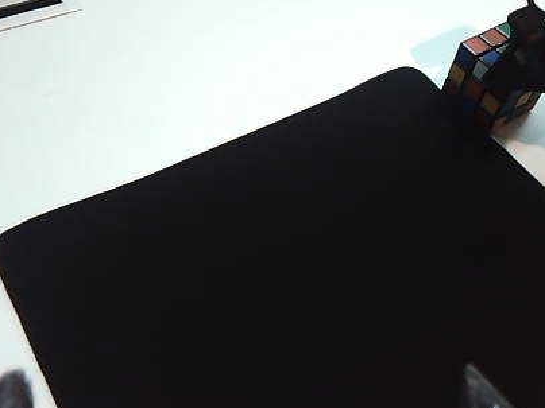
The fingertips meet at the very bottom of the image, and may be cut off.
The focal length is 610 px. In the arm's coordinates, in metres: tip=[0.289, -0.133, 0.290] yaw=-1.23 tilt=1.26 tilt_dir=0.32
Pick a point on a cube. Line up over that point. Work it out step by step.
Cube: at (490, 74)
Spot straight below the gripper: below the image
Error right in the image ≈ 0.168 m
Error up in the image ≈ 0.334 m
Image right, in the arm's axes = (cos(yaw), sin(yaw)) = (cos(-1.23), sin(-1.23)) = (0.334, -0.942)
Image up, in the arm's axes = (-sin(yaw), cos(yaw)) = (0.942, 0.334)
Move = error right × image right + error up × image up = 0.168 × (0.334, -0.942) + 0.334 × (0.942, 0.334) = (0.371, -0.047) m
Target = tip + move = (0.289, -0.133) + (0.371, -0.047) = (0.660, -0.180) m
Distance to move = √(0.371² + (-0.047)²) = 0.374 m
Lined up before moving (within 0.02 m)? 0.374 ≥ 0.02, so no
